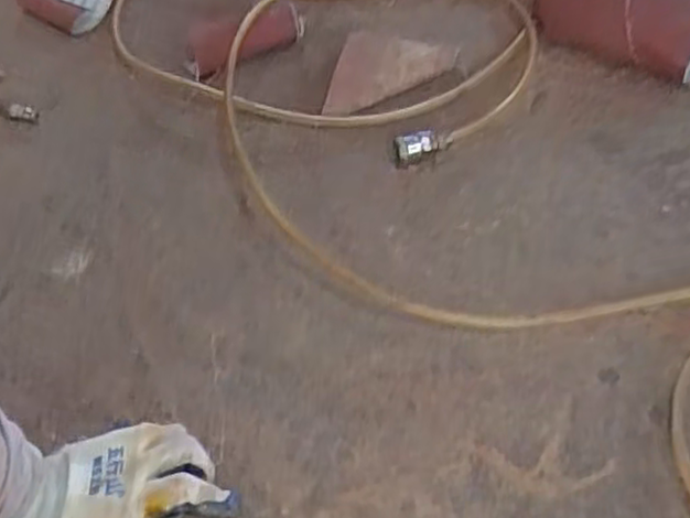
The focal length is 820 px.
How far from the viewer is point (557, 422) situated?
0.574 m

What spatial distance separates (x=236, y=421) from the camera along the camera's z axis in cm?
59.0

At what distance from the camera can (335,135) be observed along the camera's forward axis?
76.1 centimetres

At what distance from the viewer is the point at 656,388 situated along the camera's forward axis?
1.907 feet

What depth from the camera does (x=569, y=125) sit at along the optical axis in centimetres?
74.5

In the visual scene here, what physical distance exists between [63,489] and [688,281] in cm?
48.0

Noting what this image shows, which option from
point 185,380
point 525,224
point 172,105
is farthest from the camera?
point 172,105

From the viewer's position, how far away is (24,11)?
895 mm

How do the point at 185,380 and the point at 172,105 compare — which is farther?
the point at 172,105

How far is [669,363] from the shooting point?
0.594 metres

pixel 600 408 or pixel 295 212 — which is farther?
pixel 295 212

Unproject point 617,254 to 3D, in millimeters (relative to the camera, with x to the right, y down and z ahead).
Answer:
(215, -3, 661)

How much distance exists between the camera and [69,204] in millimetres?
723

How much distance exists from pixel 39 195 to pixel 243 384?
0.953ft

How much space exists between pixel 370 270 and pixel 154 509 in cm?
25.9

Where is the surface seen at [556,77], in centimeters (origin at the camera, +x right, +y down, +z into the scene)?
(19.7, -16.9, 79.2)

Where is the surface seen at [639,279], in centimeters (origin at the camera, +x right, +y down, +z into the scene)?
(22.6, 1.7, 64.2)

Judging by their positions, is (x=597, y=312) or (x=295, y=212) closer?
(x=597, y=312)

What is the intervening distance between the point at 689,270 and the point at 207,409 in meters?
0.382

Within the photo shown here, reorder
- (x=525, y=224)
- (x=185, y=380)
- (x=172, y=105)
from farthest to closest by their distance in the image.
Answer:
(x=172, y=105) > (x=525, y=224) > (x=185, y=380)

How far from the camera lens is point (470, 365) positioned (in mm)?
605

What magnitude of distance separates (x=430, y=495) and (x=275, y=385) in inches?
5.55

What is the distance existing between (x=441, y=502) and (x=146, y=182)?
15.47 inches
